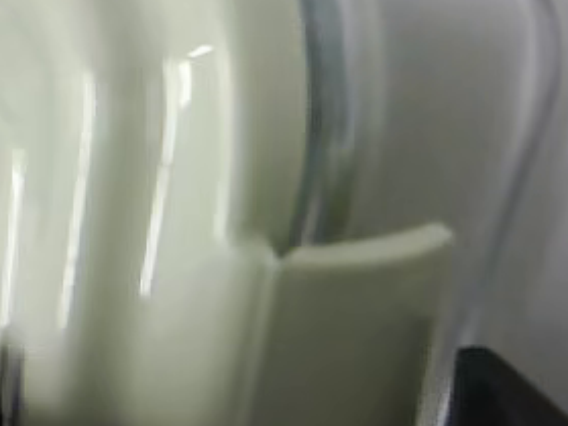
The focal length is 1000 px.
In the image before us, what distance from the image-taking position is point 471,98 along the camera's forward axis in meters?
0.119

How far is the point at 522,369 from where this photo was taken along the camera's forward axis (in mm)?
122

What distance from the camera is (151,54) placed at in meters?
0.093

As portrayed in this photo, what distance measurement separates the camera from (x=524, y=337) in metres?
0.121

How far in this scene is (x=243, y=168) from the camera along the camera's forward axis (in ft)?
0.288

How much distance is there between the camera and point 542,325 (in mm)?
119
